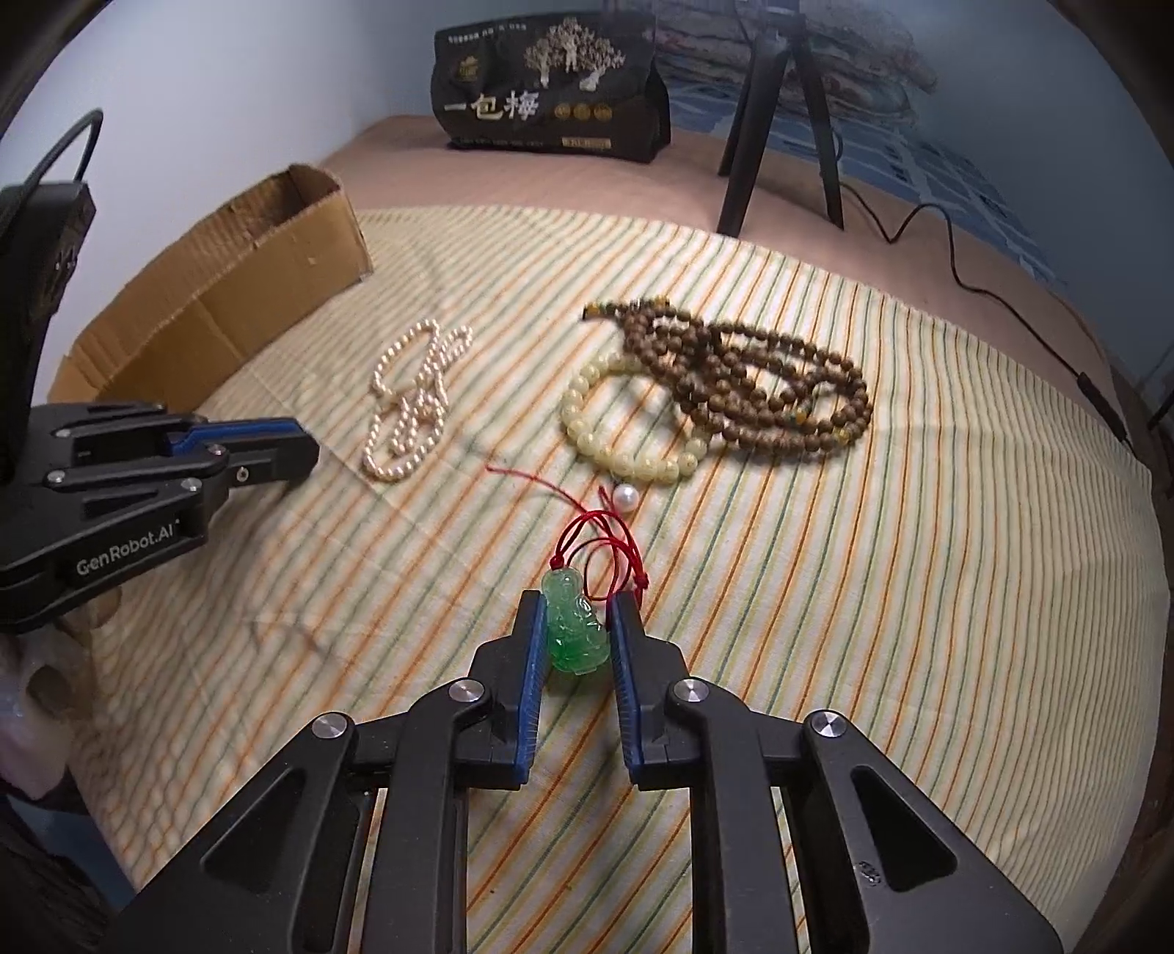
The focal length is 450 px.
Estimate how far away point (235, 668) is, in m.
0.123
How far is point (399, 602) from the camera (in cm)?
13.5
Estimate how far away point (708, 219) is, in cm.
25.6
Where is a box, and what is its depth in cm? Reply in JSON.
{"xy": [283, 246], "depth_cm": 17.6}
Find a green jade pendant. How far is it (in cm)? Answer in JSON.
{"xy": [577, 637], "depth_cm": 11.6}
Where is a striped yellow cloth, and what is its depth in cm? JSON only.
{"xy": [960, 584], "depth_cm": 12.2}
